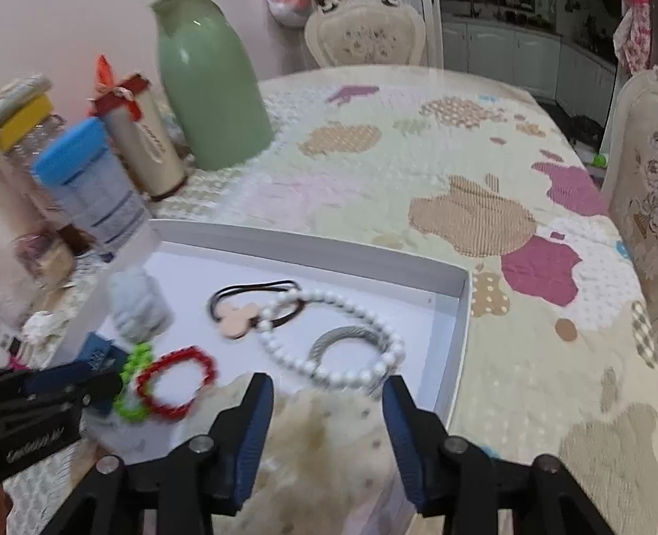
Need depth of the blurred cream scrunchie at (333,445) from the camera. It's 15.1 cm away.
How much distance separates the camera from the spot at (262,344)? Approximately 23.4 cm.
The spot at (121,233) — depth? That's 34.1 cm.
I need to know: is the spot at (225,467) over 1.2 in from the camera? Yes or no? yes
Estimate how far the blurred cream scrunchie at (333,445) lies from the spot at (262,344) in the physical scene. 10.4 cm
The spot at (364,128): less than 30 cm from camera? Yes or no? no
